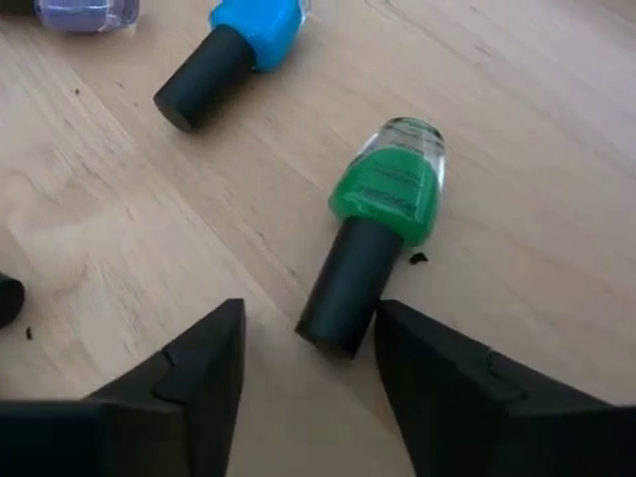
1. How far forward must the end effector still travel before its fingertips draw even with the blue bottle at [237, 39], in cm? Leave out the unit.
3.4
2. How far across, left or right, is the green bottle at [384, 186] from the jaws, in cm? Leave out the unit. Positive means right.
1.5
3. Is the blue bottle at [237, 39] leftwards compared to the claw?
Yes.
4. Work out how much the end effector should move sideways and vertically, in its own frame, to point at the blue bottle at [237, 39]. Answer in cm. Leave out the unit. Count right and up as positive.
(-1.9, 6.6)
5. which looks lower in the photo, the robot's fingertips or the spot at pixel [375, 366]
The spot at pixel [375, 366].
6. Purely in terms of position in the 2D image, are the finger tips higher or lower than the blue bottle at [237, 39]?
Lower.
